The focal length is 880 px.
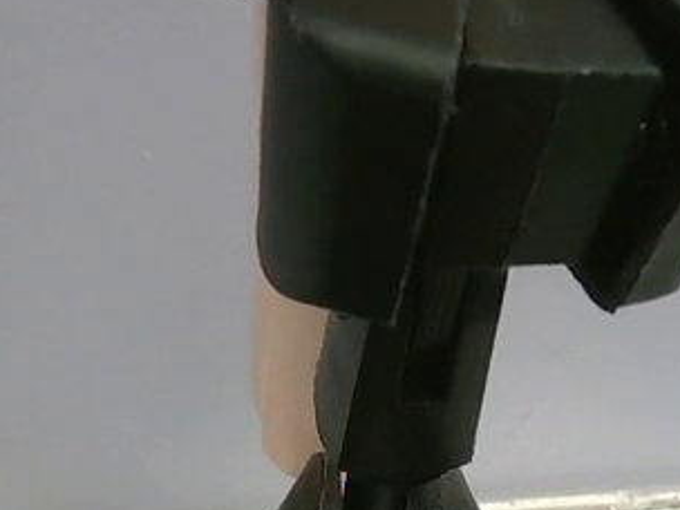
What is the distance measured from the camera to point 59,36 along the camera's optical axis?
0.198m

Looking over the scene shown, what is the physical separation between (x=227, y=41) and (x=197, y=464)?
18.2 cm

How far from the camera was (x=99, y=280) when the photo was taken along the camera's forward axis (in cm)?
25.3

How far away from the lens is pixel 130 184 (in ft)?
0.758

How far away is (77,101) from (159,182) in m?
0.030

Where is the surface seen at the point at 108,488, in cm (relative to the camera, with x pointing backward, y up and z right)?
(-33.2, -8.9, -8.7)

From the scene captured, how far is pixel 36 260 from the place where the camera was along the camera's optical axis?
24.2 cm

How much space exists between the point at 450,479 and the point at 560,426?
28.1 centimetres

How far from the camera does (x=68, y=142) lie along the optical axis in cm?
21.7

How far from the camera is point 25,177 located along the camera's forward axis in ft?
0.729

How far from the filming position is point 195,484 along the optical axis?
0.345 metres

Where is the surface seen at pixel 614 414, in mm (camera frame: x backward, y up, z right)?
(-394, -74, 128)

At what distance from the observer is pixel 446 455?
112mm

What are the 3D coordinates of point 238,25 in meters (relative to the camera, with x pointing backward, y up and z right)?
(-0.205, 0.050, -0.022)

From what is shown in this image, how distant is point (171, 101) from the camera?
0.215 meters

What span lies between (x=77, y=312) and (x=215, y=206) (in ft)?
0.177

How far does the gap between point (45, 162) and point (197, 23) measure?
51 millimetres
